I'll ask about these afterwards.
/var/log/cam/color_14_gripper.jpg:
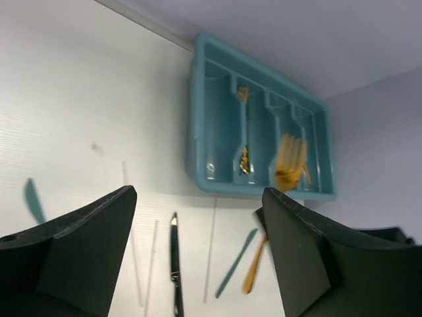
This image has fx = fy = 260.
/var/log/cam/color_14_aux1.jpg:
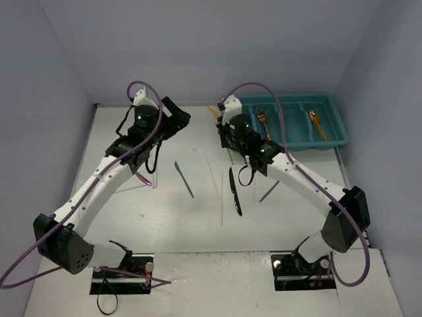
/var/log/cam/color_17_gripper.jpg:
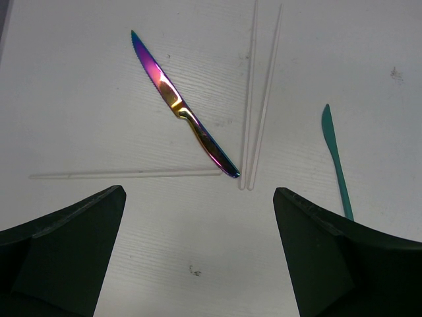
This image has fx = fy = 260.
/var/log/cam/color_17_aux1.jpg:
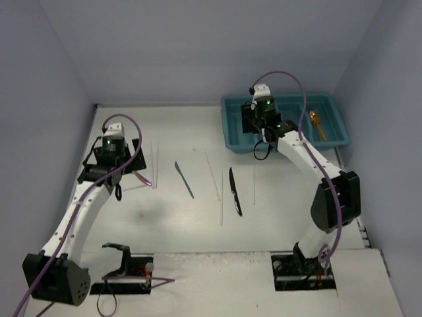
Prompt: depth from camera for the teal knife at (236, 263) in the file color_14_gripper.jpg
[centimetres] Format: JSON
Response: {"answer_cm": 55.5}

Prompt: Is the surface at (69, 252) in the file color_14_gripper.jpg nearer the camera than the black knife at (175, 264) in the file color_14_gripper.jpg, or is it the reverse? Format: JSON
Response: {"answer": "surface at (69, 252) in the file color_14_gripper.jpg"}

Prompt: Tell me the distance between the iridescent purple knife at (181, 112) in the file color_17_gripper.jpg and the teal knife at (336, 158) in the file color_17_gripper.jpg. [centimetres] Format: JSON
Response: {"answer_cm": 20.1}

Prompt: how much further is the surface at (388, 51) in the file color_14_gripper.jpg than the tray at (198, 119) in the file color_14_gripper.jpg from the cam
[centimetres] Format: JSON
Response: {"answer_cm": 17.2}

